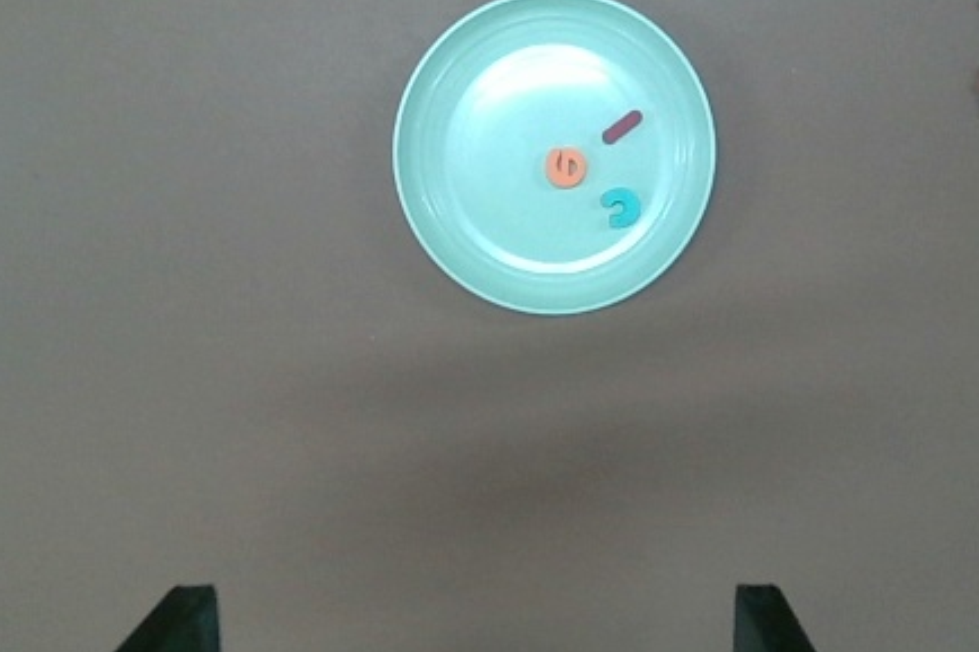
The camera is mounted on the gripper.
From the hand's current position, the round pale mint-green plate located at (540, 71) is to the right.
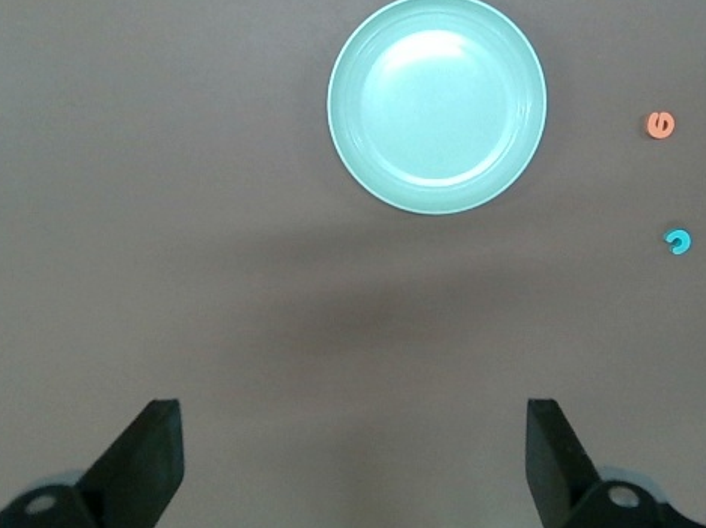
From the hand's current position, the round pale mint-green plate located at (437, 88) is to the right.
